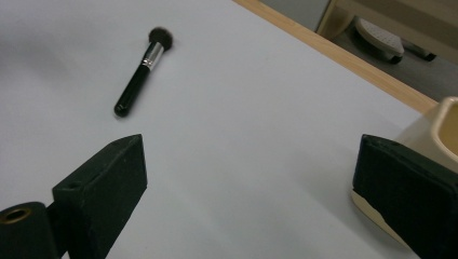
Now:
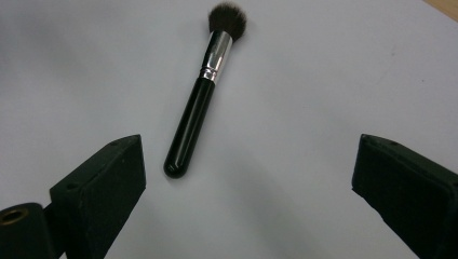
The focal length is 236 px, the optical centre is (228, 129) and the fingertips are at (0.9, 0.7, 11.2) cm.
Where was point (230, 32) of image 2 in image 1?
[162, 43]
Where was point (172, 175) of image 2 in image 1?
[119, 112]
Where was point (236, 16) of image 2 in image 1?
[164, 34]
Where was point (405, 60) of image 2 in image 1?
[274, 62]
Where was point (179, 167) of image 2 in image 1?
[125, 108]
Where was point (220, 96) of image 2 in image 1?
[155, 78]
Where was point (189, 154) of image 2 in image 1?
[131, 102]
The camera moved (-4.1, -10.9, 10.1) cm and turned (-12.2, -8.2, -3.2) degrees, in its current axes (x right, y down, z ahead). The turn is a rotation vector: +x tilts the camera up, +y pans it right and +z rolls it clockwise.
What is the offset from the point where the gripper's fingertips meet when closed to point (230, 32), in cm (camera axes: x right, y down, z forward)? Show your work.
In image 1: (162, 43)
Lens distortion: small
With the camera's turn undone = (162, 43) rotated by (12.2, 8.2, 3.2) degrees = (199, -19)
Parallax in y = -19 - 32 = -51 px
Pixels from centre = -19 - 129 = -148 px
Depth = (focal length · move down - pixels from centre · move ahead) / parallax = (236 · (-10.9) - (-148) · 10.1) / (-51) = (-2572.4 - (-1494.8)) / (-51) = -1077.6 / (-51) = 21.1 cm
Right of the camera = (x - centre x) · depth / focal length = (230 - 228) · 21.1 / 236 = 0.2 cm
Down from the camera = (y - centre y) · depth / focal length = (32 - 129) · 21.1 / 236 = -8.7 cm
From the fingertips = (right, down, depth) - fingertips = (0.2, -8.7, 21.1) - (0.9, 0.7, 11.2) = (-0.7, -9.4, 9.9) cm
If I closed now, would that point be between the fingertips? no
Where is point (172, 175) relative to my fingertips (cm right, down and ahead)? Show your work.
In image 1: (119, 112)
Lens distortion: small
With the camera's turn undone = (119, 112) rotated by (12.2, 8.2, 3.2) degrees = (157, 57)
Parallax in y = 57 - 175 = -118 px
Pixels from centre = 57 - 129 = -72 px
Depth = (focal length · move down - pixels from centre · move ahead) / parallax = (236 · (-10.9) - (-72) · 10.1) / (-118) = (-2572.4 - (-727.2)) / (-118) = -1845.2 / (-118) = 15.6 cm
Right of the camera = (x - centre x) · depth / focal length = (172 - 228) · 15.6 / 236 = -3.7 cm
Down from the camera = (y - centre y) · depth / focal length = (175 - 129) · 15.6 / 236 = 3.0 cm
From the fingertips = (right, down, depth) - fingertips = (-3.7, 3.0, 15.6) - (0.9, 0.7, 11.2) = (-4.6, 2.3, 4.4) cm
If I closed now, would that point be between the fingertips? no
